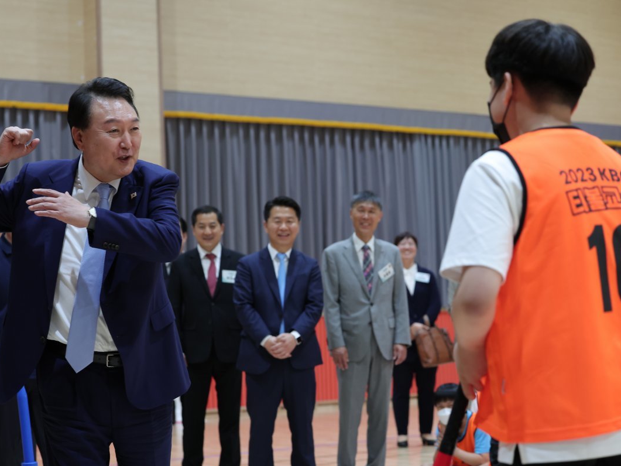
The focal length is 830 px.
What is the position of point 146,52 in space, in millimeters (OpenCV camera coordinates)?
(-1781, -1949, 8941)

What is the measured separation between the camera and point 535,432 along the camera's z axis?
1.73 m

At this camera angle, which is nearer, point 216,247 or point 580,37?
point 580,37

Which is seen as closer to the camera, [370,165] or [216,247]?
[216,247]

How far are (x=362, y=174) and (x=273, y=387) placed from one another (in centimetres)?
558

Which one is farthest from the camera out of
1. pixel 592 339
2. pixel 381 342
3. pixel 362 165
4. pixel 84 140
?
pixel 362 165

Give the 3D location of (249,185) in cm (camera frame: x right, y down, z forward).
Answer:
(-73, -56, 988)

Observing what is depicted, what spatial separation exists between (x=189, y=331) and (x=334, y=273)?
3.78ft

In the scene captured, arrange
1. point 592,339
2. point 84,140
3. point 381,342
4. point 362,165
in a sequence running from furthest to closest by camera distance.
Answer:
point 362,165 → point 381,342 → point 84,140 → point 592,339

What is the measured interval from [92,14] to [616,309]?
8197 millimetres

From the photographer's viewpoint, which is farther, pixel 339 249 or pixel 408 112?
pixel 408 112

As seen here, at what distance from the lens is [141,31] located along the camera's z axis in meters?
8.93

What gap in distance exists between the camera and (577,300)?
174cm

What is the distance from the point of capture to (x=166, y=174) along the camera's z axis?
2.72m

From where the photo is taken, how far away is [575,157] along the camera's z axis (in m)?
1.83

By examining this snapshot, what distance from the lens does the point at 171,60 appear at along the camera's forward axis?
9474mm

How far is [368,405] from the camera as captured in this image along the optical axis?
596 centimetres

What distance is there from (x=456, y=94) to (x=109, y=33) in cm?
485

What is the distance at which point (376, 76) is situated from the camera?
1075cm

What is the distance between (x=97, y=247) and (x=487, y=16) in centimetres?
1020

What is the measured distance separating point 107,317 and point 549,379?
1381 millimetres

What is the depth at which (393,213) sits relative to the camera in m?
10.8

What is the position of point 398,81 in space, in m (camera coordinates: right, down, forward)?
(1.15, -1.99, 10.90)
